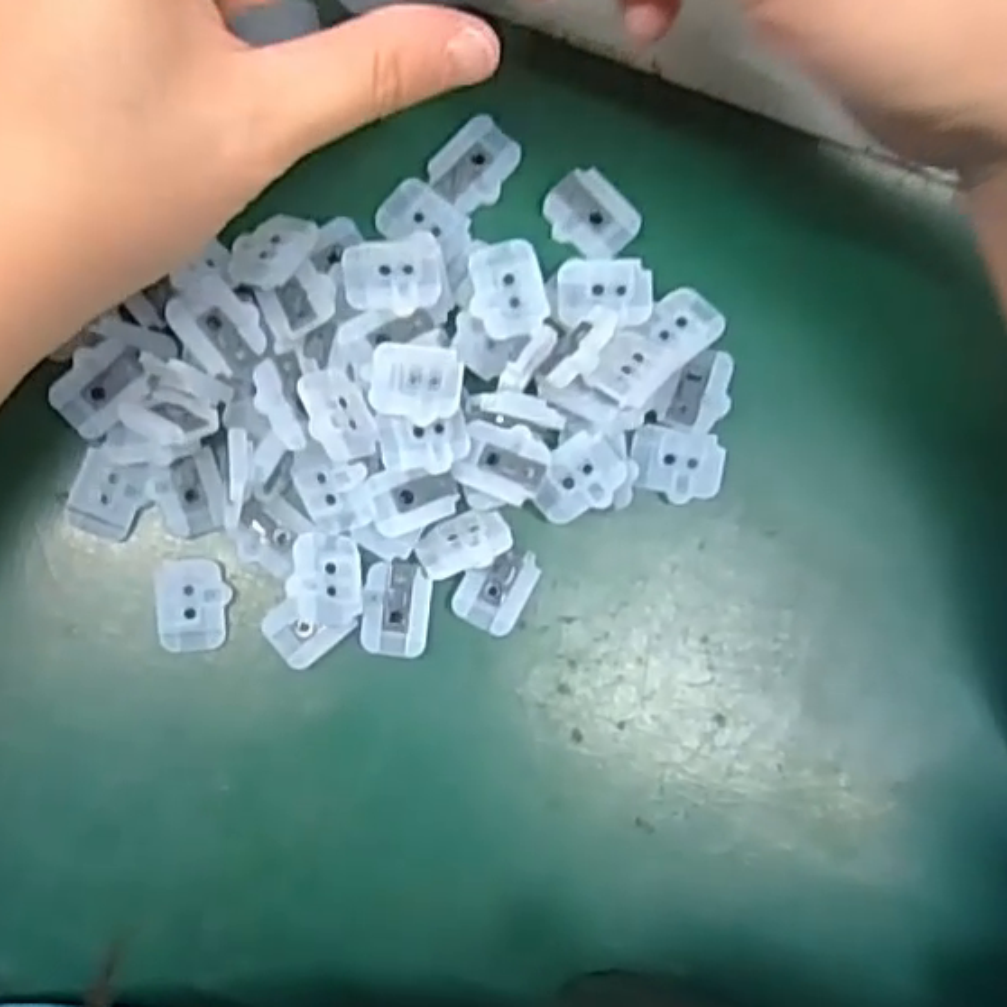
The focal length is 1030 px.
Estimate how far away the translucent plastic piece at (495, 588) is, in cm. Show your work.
Edge pixels: (529, 551), (486, 632)
Real size: about 2.2 cm
Size in pixels = sqrt((529 - 486)^2 + (632 - 551)^2) = 92 px
Depth = focal length * real size / size in pixels = 1030 * 2.2 / 92 = 24.6 cm
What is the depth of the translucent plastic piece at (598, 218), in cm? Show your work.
Edge pixels: (555, 184), (621, 250)
Real size: about 2.2 cm
Size in pixels = sqrt((621 - 555)^2 + (250 - 184)^2) = 93 px
Depth = focal length * real size / size in pixels = 1030 * 2.2 / 93 = 24.4 cm
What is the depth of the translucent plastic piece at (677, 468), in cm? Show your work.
Edge pixels: (630, 454), (725, 454)
Real size: about 2.2 cm
Size in pixels = 725 - 630 = 95 px
Depth = focal length * real size / size in pixels = 1030 * 2.2 / 95 = 23.9 cm
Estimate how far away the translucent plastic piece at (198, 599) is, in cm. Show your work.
Edge pixels: (193, 558), (193, 652)
Real size: about 2.2 cm
Size in pixels = 652 - 558 = 94 px
Depth = focal length * real size / size in pixels = 1030 * 2.2 / 94 = 24.1 cm
